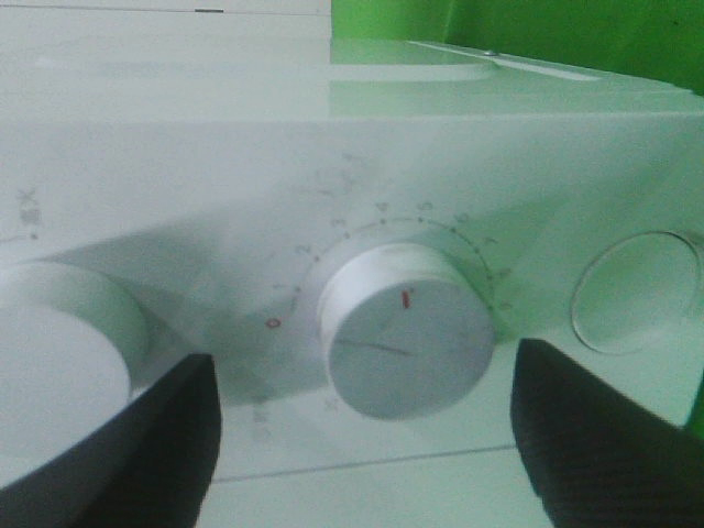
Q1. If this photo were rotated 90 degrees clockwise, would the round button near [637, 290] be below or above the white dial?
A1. Below.

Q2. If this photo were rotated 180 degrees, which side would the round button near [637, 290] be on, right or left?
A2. Left.

